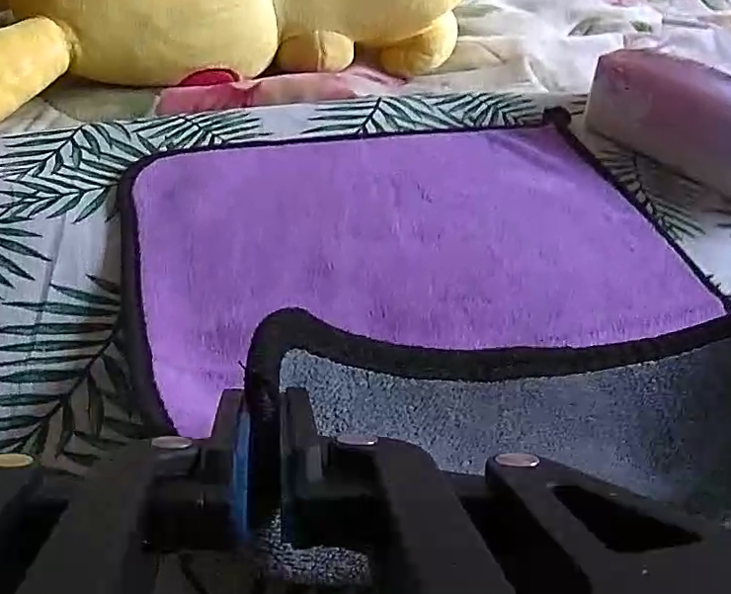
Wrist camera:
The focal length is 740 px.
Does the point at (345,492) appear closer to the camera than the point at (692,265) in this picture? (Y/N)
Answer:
Y
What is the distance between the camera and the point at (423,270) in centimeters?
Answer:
36 cm
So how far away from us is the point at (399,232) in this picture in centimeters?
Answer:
38 cm
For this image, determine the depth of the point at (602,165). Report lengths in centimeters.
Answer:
45 cm
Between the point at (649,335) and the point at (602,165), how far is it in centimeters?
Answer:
16 cm
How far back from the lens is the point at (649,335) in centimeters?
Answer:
33 cm
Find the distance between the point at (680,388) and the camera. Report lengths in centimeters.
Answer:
23 cm
